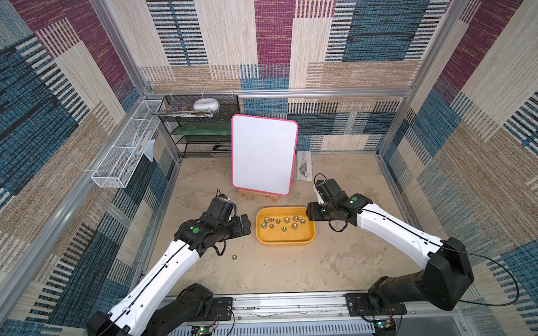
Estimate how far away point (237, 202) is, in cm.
103.8
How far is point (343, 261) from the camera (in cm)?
85.6
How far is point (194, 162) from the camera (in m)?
1.191
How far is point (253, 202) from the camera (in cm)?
103.7
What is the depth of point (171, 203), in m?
1.031
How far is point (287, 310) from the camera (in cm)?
76.1
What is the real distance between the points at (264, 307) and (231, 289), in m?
0.134
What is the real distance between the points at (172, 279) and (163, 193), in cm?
76.0
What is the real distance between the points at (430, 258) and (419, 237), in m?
0.049
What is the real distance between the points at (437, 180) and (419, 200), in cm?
14.3
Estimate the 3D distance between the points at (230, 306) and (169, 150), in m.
0.856
